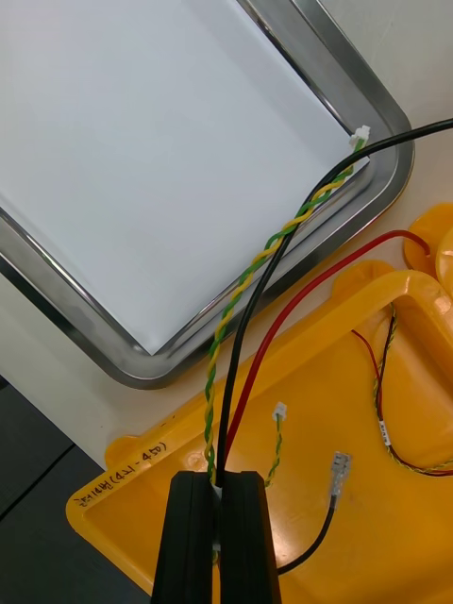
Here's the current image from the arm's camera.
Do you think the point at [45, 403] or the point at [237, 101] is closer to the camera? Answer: point at [237, 101]
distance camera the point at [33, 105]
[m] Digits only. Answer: 0.251
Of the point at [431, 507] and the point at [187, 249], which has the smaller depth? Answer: point at [187, 249]
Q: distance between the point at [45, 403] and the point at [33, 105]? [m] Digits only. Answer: 0.239
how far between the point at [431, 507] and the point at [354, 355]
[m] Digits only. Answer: 0.166
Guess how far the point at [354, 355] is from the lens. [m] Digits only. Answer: 0.287
